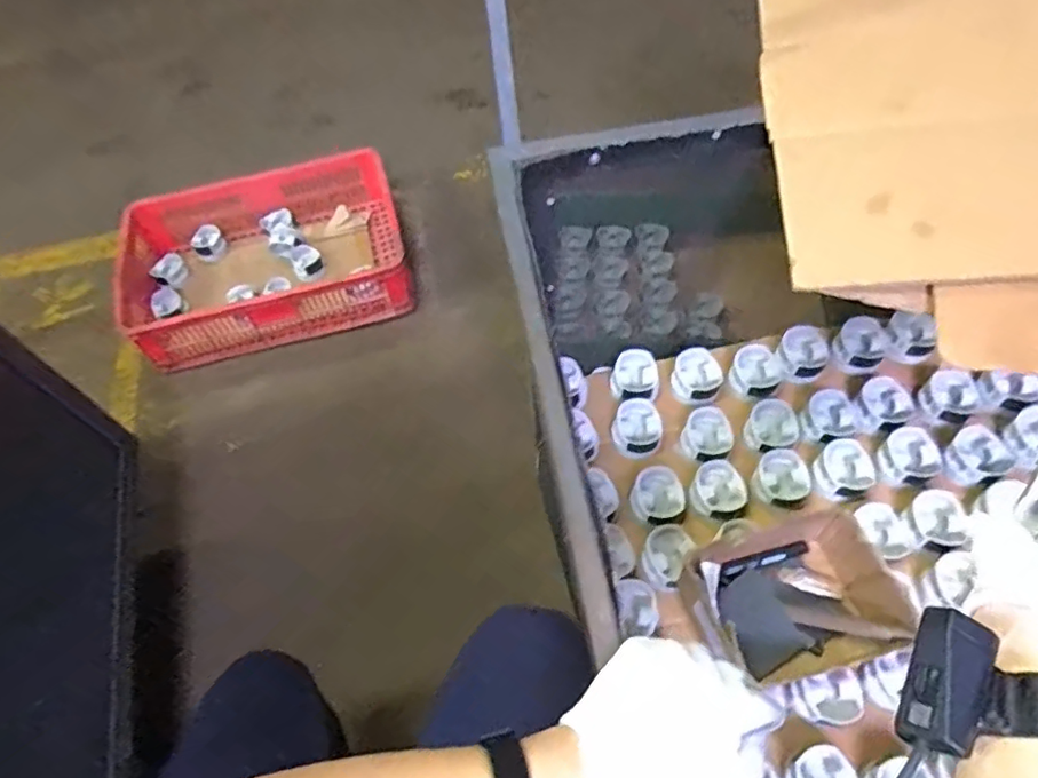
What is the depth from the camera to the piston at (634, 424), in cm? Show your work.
Opposite edges: (637, 397), (637, 458)
Actual span parallel to the image plane ≈ 9.0 cm
Span in pixels = 458 - 397 = 61 px
Focal length ≈ 640 px
Distance = focal length × actual span / span in pixels = 640 × 9.0 / 61 = 94.4 cm
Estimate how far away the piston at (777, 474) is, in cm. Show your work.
Opposite edges: (750, 479), (811, 479)
Actual span parallel to the image plane ≈ 8.5 cm
Span in pixels = 811 - 750 = 61 px
Distance = focal length × actual span / span in pixels = 640 × 8.5 / 61 = 89.2 cm
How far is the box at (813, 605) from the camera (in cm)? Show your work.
Opposite edges: (692, 626), (895, 571)
Actual span parallel to the image plane ≈ 24.6 cm
Span in pixels = √((895 - 692)² + (626 - 571)²) = 210 px
Distance = focal length × actual span / span in pixels = 640 × 24.6 / 210 = 75.0 cm
